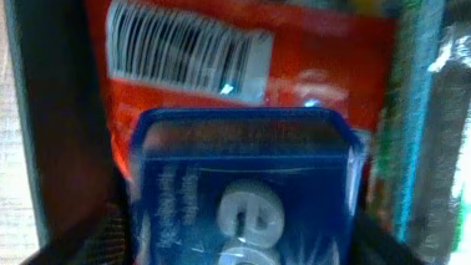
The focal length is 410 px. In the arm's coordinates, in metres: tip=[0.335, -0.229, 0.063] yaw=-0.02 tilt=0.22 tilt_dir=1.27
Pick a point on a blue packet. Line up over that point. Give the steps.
Blue packet: at (244, 183)
Spot straight below the gripper: (220, 226)
Gap right in the picture ~ 0.004 m
Gap up in the picture ~ 0.018 m
Picture right, in the arm's axes = (cos(yaw), sin(yaw)) = (cos(-0.02), sin(-0.02)) = (1.000, -0.020)
Picture up, in the arm's axes = (-sin(yaw), cos(yaw)) = (0.020, 1.000)
Move = gap right * picture right + gap up * picture up = 0.004 * (1.000, -0.020) + 0.018 * (0.020, 1.000) = (0.004, 0.018) m
New position = tip + move = (0.335, -0.229) + (0.004, 0.018) = (0.339, -0.211) m
Distance to move = sqrt(0.004**2 + 0.018**2) = 0.018 m
Lined up to begin with (within 0.02 m)? 0.018 < 0.02, so yes
